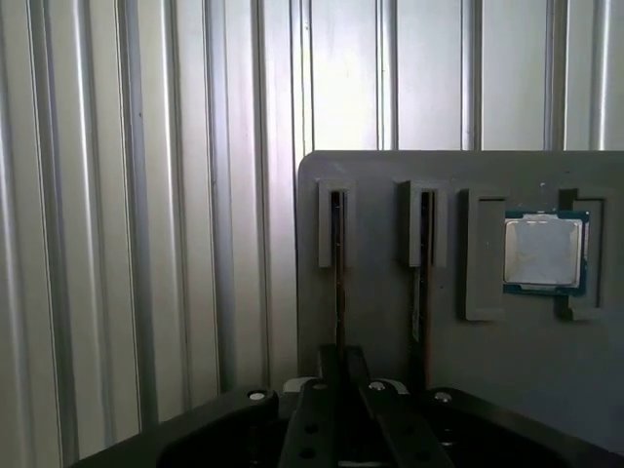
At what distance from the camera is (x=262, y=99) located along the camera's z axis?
177 millimetres

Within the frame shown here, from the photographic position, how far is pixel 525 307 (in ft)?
0.578

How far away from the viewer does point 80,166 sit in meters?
0.179

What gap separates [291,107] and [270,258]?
71mm

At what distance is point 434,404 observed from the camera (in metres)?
0.102

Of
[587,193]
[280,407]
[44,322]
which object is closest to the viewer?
[280,407]

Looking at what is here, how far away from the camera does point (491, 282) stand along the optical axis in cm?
16.7

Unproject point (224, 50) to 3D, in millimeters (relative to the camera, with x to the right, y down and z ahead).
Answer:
(-40, -86, 175)

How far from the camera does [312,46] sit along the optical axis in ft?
0.574

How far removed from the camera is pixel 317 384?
11.7 cm

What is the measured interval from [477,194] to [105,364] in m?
0.191

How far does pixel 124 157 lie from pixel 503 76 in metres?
0.180

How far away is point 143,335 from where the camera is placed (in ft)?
0.609

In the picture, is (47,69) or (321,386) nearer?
(321,386)

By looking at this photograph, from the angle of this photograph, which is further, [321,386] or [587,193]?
[587,193]

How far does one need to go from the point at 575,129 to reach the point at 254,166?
0.151 metres

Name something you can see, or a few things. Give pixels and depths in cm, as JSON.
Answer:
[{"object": "processor", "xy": [544, 253], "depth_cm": 16.6}, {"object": "ram", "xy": [338, 274], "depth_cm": 16.7}]

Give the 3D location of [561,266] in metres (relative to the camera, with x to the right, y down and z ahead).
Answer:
(0.107, 0.012, 0.165)
